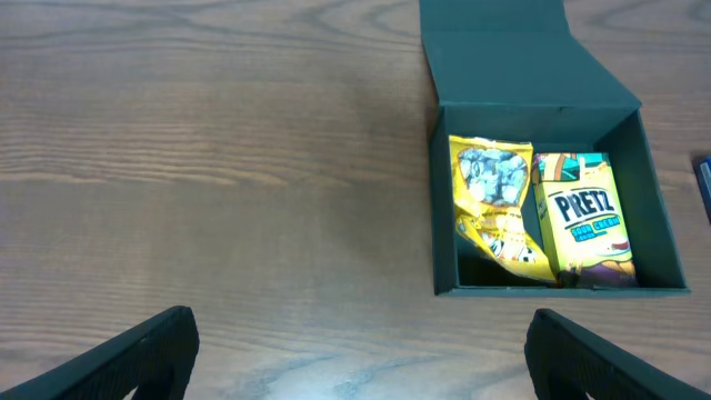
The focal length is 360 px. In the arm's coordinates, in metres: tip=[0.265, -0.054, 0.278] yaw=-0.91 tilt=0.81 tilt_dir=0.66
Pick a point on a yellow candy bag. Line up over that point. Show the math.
Yellow candy bag: at (490, 162)
Spot straight below the gripper: (357, 330)
Offset right in the image ≈ 0.141 m
Offset up in the image ≈ 0.169 m
Image right, in the arm's axes = (cos(yaw), sin(yaw)) = (cos(-0.91), sin(-0.91)) = (0.614, -0.790)
Image up, in the arm's axes = (-sin(yaw), cos(yaw)) = (0.790, 0.614)
Move = offset right × image right + offset up × image up = 0.141 × (0.614, -0.790) + 0.169 × (0.790, 0.614) = (0.220, -0.008) m
New position = tip + move = (0.265, -0.054) + (0.220, -0.008) = (0.485, -0.062) m
Distance to move = √(0.220² + (-0.008)²) = 0.220 m
Already lined up (within 0.02 m)? 0.220 ≥ 0.02, so no
